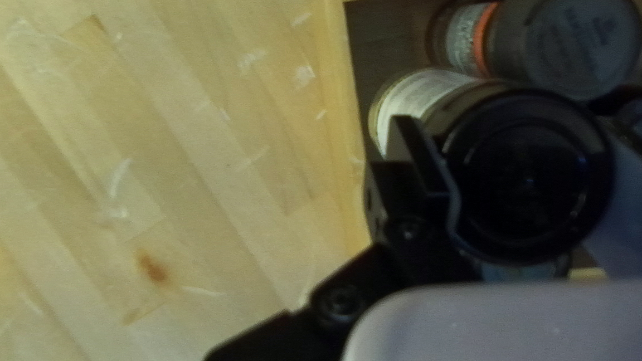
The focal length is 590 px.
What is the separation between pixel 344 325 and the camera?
0.360 ft

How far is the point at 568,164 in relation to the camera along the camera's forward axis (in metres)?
0.147

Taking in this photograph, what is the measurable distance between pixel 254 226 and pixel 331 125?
0.242 ft

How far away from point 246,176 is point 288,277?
0.065 metres

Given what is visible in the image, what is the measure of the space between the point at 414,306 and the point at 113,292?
0.896ft

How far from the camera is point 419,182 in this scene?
5.57 inches

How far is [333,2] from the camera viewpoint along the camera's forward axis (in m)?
0.244

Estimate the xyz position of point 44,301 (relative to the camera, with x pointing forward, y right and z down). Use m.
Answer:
(0.324, -0.157, 0.068)

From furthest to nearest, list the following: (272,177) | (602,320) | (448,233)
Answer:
1. (272,177)
2. (448,233)
3. (602,320)

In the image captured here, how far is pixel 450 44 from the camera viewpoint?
0.265 metres

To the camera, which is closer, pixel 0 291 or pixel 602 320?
pixel 602 320

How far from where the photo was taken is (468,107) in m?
0.148

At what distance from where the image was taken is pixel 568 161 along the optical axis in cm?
14.7

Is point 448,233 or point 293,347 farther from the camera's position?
point 448,233

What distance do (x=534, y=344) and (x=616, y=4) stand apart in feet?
0.528

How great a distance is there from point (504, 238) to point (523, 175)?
1.6 centimetres

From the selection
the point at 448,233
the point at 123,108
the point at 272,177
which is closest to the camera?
the point at 448,233

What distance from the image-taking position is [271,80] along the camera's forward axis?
313mm

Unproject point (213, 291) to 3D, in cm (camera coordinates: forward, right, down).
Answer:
(33.7, -6.2, 6.3)

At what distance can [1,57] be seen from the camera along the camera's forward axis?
0.951 ft

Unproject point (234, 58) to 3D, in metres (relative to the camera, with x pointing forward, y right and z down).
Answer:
(0.307, -0.046, -0.065)

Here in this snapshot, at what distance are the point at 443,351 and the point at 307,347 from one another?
0.099 feet

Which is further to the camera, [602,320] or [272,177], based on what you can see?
[272,177]
